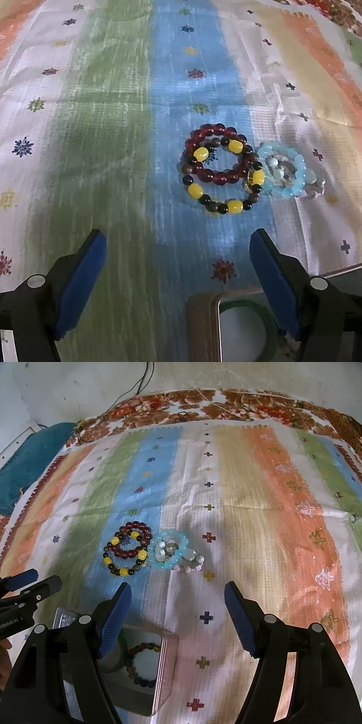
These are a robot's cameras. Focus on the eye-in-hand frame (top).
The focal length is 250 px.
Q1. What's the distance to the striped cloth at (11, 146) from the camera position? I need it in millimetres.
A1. Approx. 206 mm

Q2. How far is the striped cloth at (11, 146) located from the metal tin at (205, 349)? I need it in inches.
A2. Approx. 9.6 in

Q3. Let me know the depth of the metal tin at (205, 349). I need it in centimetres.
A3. Approx. 12.7 cm

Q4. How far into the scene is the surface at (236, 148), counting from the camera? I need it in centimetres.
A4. Approx. 24.0 cm

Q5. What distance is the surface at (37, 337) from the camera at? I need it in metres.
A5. Approx. 0.050 m

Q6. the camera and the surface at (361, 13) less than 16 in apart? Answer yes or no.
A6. No

